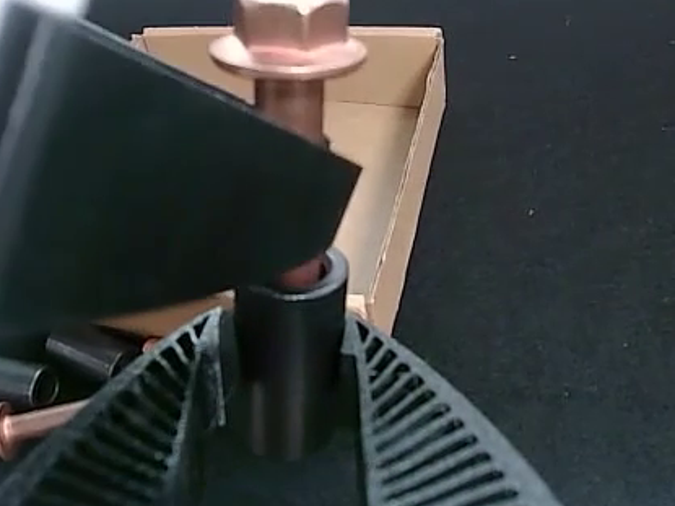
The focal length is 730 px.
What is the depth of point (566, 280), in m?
0.286
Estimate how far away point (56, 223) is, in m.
0.068
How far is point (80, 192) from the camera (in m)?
0.069
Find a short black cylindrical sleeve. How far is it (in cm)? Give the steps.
Pixel: (291, 376)
Opposite edges: (239, 357), (340, 353)
Size in pixels = sqrt((340 - 239)^2 + (357 - 353)^2) = 101 px
Real size: about 1.8 cm
Depth = focal length * real size / size in pixels = 730 * 1.8 / 101 = 13.0 cm
